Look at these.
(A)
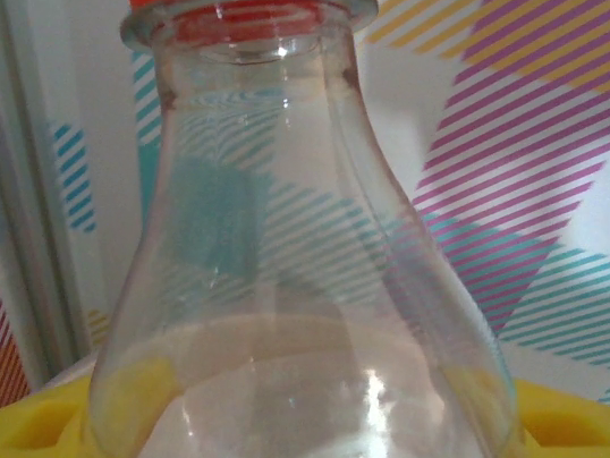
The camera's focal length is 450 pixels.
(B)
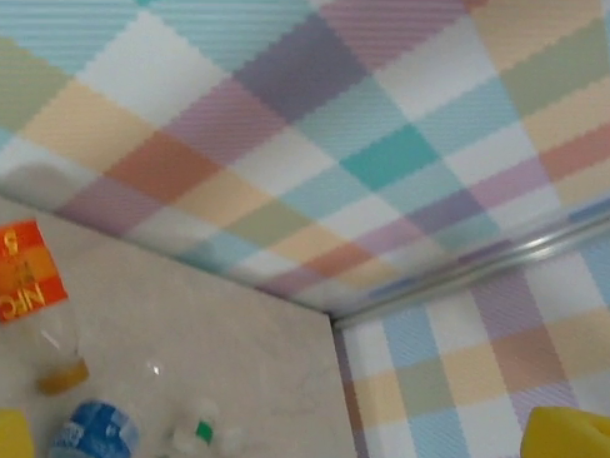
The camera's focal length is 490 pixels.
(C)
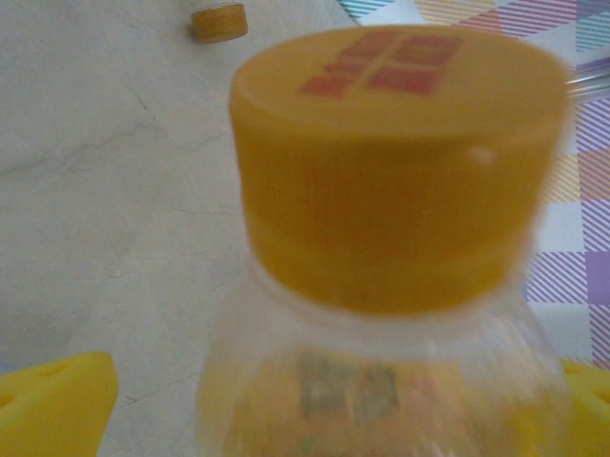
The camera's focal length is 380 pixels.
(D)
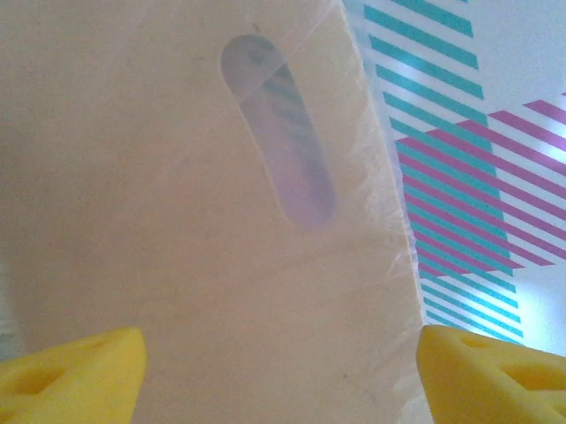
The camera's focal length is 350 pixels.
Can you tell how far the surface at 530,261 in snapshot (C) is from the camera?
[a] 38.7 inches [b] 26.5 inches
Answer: [b]
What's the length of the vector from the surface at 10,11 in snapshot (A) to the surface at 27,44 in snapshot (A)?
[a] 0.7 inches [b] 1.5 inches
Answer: [a]
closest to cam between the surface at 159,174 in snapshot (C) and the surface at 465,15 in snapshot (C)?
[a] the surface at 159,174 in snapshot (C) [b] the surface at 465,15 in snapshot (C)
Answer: [a]
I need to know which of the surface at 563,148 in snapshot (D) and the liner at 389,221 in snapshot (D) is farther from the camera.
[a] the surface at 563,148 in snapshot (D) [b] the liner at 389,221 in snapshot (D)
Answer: [b]
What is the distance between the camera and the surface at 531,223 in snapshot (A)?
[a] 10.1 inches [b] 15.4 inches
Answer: [a]
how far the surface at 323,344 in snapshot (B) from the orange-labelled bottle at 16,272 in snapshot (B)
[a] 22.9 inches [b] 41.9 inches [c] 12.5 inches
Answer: [a]
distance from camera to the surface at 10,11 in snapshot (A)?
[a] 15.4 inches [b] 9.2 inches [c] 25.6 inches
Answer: [b]
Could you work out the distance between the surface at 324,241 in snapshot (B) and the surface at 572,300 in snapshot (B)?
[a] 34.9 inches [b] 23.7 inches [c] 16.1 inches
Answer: [c]
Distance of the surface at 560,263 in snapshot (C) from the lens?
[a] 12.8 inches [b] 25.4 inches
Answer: [b]
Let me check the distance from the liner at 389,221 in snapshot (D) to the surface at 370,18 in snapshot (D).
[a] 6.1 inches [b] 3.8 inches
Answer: [b]
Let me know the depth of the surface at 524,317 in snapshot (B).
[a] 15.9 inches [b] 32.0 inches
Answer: [b]
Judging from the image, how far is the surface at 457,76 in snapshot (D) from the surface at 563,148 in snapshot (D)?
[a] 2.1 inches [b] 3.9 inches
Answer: [a]
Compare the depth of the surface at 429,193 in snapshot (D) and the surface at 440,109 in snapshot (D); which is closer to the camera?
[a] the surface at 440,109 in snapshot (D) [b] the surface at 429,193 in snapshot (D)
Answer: [a]
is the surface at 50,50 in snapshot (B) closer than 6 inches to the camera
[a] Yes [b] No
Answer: [b]
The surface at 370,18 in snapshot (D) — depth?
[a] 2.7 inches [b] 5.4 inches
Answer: [b]
